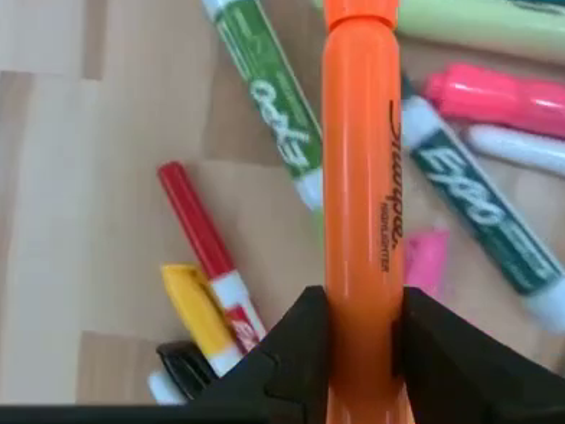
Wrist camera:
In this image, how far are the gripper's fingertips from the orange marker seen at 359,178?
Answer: approx. 3.2cm
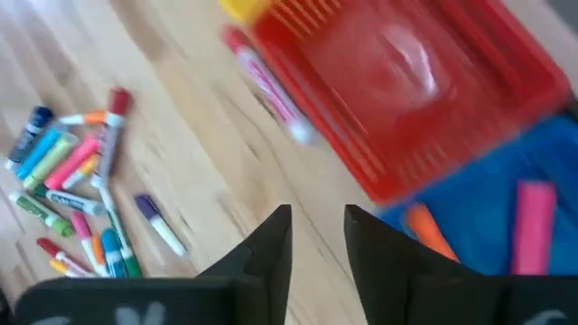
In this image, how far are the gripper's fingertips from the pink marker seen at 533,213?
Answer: approx. 16.1cm
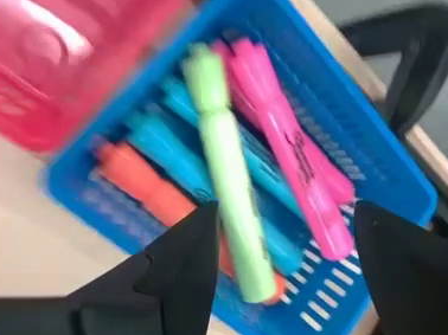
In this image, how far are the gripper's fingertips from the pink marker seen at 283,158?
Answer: approx. 7.9cm
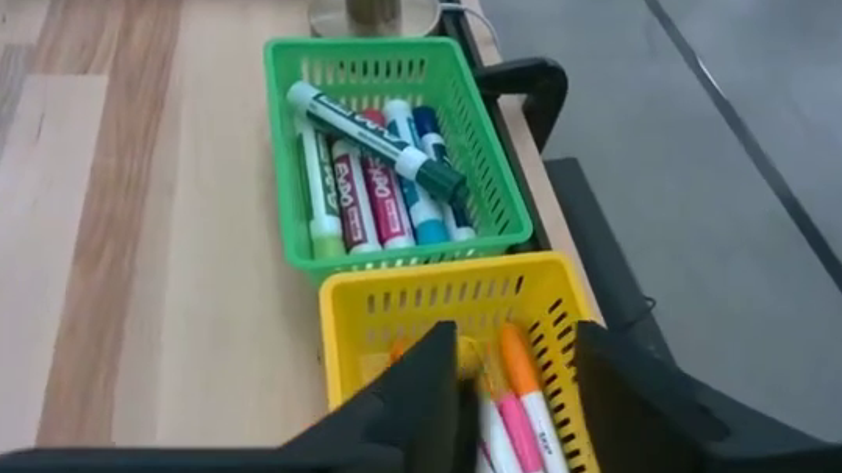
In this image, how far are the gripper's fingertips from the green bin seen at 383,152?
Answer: approx. 19.5cm
